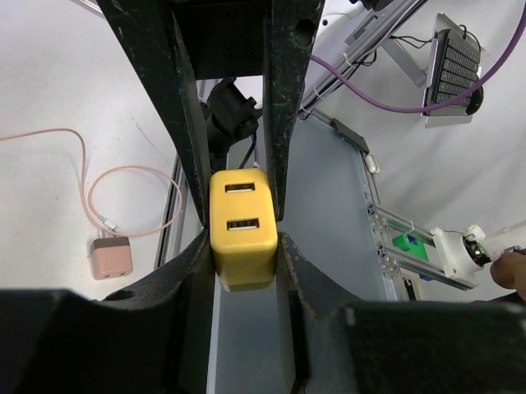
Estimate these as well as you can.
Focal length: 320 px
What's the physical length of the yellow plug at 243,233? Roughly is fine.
Around 0.05 metres

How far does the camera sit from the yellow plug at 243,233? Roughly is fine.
Around 0.12 metres

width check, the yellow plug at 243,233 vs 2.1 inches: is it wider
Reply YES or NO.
NO

